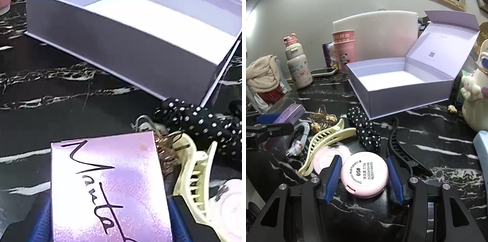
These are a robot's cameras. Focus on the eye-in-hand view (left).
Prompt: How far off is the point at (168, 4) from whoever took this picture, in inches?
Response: 16.1 inches

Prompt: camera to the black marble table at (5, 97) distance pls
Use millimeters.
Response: 223 millimeters

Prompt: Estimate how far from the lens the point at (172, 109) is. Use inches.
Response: 8.3 inches

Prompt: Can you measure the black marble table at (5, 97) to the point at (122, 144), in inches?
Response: 5.8 inches

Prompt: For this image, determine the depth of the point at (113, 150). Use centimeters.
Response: 12.1 centimeters

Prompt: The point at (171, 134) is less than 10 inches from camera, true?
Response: Yes

